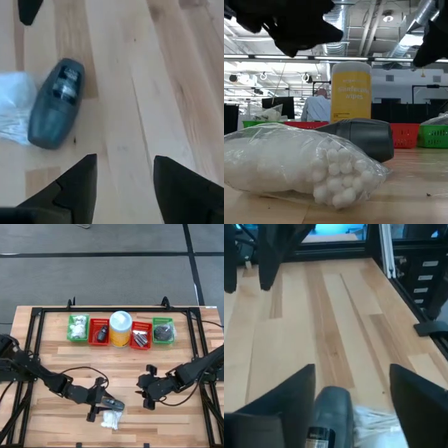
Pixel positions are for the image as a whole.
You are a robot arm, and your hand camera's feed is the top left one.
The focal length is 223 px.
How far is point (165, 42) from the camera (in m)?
0.287
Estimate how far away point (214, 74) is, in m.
0.265
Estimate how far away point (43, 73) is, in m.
0.281
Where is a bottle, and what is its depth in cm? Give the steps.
Pixel: (55, 103)
Endpoints: (36, 96), (78, 111)
Apparent span = √((78 - 36)² + (111 - 96)²) = 45 px
Real span ≈ 4.4 cm
Depth = focal length × real span / apparent span = 223 × 4.4 / 45 = 21.8 cm
